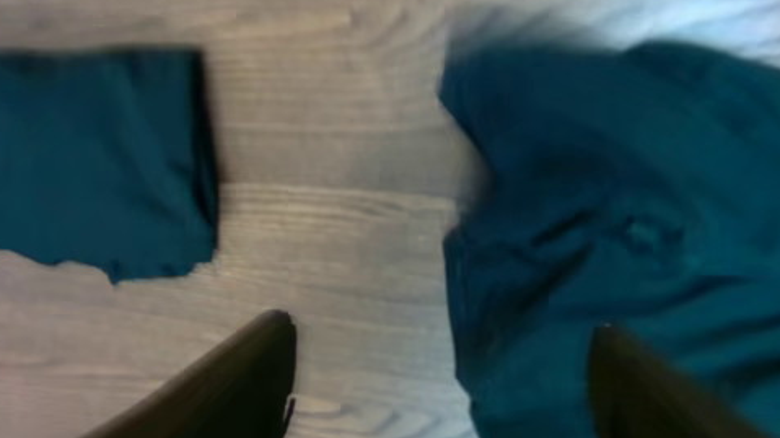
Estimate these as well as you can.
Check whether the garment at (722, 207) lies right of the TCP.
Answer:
yes
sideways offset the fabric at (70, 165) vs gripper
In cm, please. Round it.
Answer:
left: 26
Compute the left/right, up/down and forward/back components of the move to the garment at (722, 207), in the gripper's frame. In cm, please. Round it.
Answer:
right: 16; down: 9; forward: 19
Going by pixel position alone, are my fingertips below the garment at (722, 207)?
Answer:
yes
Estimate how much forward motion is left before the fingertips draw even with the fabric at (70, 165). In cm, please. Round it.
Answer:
25
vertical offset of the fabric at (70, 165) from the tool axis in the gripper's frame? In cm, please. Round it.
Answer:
down: 9
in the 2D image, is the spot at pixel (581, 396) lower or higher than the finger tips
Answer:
lower
